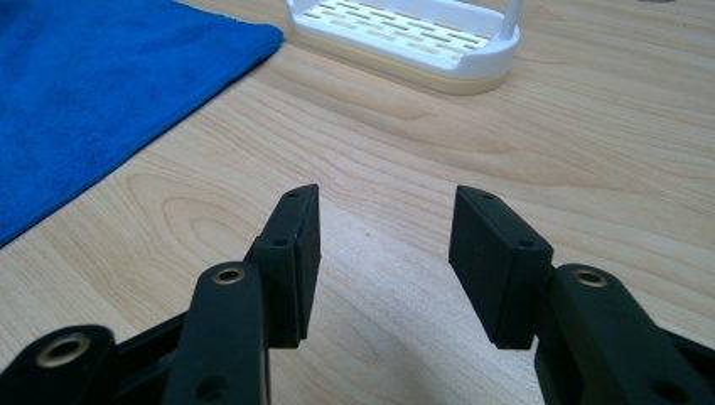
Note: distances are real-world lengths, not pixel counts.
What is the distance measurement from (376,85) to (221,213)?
0.126m

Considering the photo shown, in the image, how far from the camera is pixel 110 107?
0.220 metres

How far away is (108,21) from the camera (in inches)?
11.66

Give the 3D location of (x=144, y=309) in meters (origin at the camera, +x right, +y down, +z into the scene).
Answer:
(-0.083, 0.042, 0.142)

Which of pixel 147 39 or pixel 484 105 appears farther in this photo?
pixel 147 39

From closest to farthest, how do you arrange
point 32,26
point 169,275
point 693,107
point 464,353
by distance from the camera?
point 464,353
point 169,275
point 693,107
point 32,26

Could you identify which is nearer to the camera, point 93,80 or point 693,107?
point 693,107

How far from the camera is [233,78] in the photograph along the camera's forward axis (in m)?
0.236

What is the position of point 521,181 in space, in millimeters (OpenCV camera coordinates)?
(80, -10, 178)

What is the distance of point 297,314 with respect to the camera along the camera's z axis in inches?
3.04

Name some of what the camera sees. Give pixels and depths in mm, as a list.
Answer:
- towel (102, 93): 230 mm

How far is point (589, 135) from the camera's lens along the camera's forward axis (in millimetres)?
198

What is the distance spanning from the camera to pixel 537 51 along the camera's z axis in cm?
25.3

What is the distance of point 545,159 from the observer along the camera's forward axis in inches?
7.37

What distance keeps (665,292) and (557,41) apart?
19.4 centimetres

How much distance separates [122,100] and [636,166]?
0.292 meters

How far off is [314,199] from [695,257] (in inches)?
6.30

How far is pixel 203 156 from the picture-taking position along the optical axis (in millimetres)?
196
